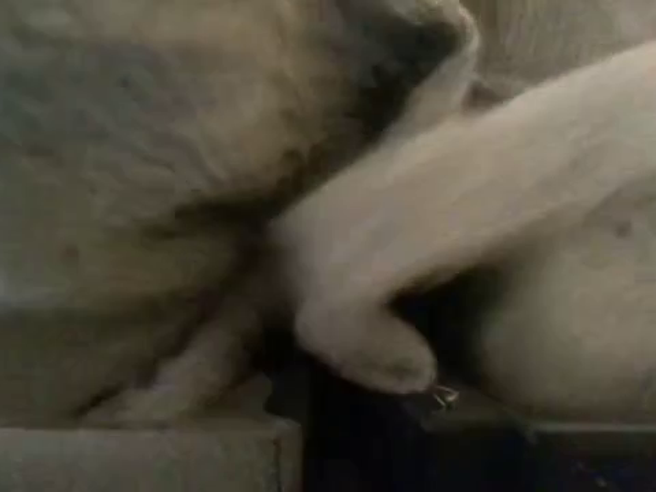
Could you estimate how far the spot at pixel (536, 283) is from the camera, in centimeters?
About 7.2 cm
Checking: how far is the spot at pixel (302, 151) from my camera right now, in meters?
About 0.088 m
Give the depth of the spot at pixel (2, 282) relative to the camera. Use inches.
About 3.1 in
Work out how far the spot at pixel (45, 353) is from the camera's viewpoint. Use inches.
About 3.3 in
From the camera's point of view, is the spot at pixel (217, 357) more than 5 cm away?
Yes
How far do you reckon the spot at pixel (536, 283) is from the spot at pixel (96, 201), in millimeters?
About 77 mm
